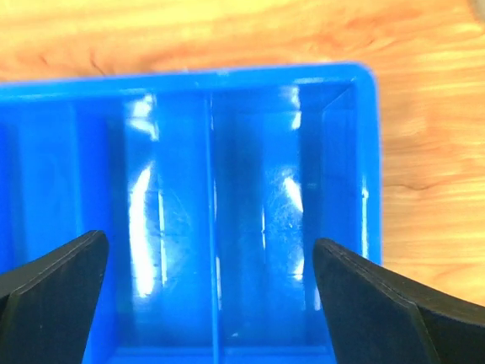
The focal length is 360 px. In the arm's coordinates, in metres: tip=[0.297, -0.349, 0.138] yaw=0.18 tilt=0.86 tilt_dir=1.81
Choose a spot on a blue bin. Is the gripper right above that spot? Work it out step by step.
Blue bin: pixel (99, 82)
Where the gripper would land: (222, 221)
Offset right in the picture ≈ -0.069 m
Offset up in the picture ≈ 0.083 m
Picture right, in the arm's axes = (cos(yaw), sin(yaw)) = (cos(0.18), sin(0.18)) = (0.984, 0.179)
Picture up, in the arm's axes = (-sin(yaw), cos(yaw)) = (-0.179, 0.984)
Move = offset right × picture right + offset up × picture up = -0.069 × (0.984, 0.179) + 0.083 × (-0.179, 0.984) = (-0.083, 0.069) m
Goal = tip + move = (0.297, -0.349) + (-0.083, 0.069) = (0.214, -0.280) m
Distance to move = √((-0.083)² + 0.069²) = 0.108 m
Lined up (within 0.02 m)? 0.108 ≥ 0.02, so no
